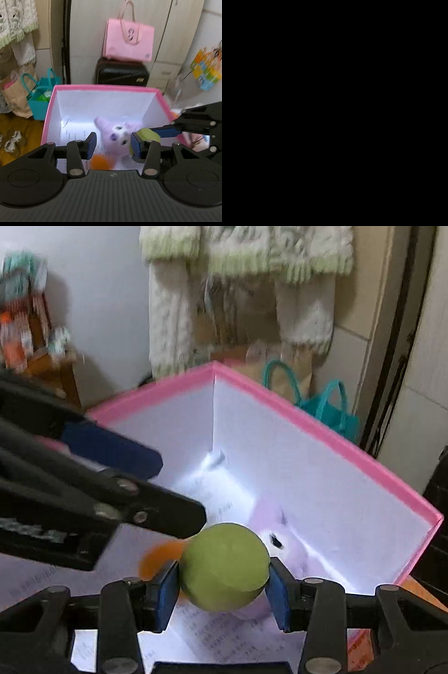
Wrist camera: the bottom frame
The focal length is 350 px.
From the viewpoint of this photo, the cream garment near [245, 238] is 62.2 centimeters away.
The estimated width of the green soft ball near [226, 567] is 3.6 centimeters.
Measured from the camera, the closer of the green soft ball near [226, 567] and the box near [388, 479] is the green soft ball.
